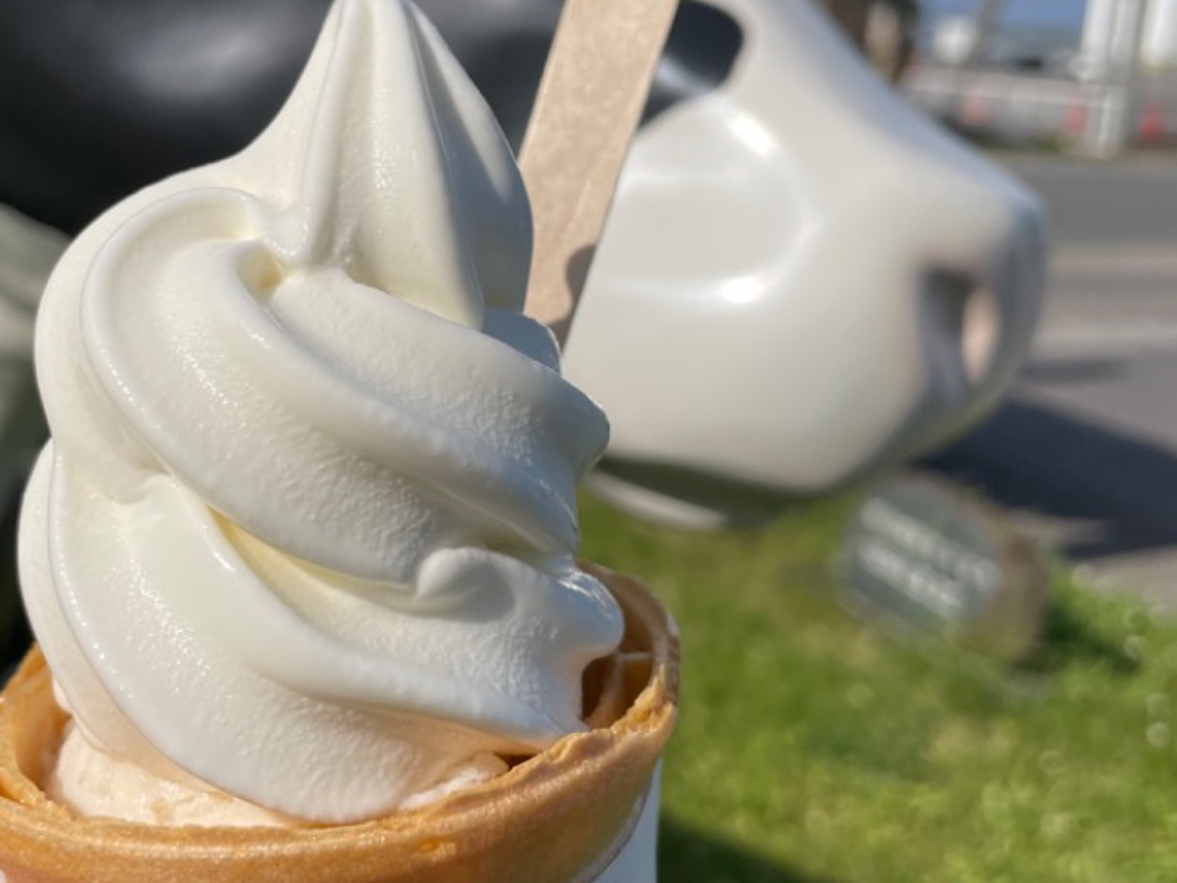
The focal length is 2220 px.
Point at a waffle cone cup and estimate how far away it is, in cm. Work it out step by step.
Pixel: (319, 871)
Endpoints: (8, 878), (641, 806)
Size in the image = √((641 − 8)² + (878 − 806)²) = 637 px
Physical size ≈ 6.3 cm
Depth = focal length × physical size / size in the image = 2220 × 6.3 / 637 = 22.0 cm
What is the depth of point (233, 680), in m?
0.220
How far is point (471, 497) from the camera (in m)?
0.228
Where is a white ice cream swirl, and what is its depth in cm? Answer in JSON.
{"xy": [319, 451], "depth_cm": 22.5}
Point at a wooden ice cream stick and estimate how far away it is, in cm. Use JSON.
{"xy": [606, 65], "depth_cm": 27.0}
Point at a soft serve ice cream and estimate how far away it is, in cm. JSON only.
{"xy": [332, 724], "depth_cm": 22.2}
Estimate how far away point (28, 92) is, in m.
0.332
